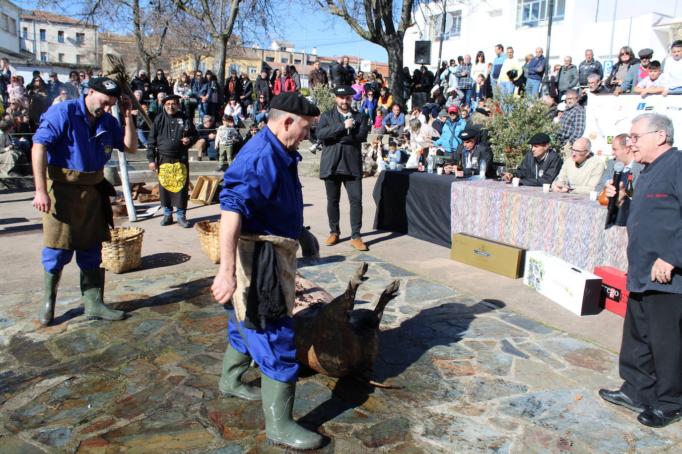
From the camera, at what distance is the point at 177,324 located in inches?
172

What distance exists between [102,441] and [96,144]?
2520 mm

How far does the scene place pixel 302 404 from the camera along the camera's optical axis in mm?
3189

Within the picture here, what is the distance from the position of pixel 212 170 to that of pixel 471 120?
23.4 feet

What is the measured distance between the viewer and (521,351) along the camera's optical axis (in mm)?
3973

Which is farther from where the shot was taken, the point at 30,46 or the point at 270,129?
the point at 30,46

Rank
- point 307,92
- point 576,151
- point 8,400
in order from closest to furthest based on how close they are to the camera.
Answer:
point 8,400
point 576,151
point 307,92

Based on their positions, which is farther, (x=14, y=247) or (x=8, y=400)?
(x=14, y=247)

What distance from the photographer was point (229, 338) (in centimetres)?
318

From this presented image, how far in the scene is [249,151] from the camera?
2.54m

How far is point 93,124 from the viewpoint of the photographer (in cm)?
423

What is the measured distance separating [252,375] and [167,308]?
5.26ft

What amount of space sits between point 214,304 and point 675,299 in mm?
3746

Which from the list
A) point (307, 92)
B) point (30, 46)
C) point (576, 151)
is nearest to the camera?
point (576, 151)

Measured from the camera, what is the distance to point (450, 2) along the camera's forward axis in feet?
77.7

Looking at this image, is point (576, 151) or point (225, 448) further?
point (576, 151)

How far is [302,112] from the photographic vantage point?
2604mm

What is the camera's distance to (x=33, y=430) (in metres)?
2.88

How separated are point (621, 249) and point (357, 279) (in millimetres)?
3297

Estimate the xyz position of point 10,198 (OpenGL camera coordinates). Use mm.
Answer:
(-6824, 578, -10352)

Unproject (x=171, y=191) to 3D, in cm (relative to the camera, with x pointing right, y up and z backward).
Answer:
(-268, 56, -796)

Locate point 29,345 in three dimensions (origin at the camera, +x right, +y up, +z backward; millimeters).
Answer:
(-2444, -931, -3932)

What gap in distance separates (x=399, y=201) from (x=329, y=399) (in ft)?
16.0
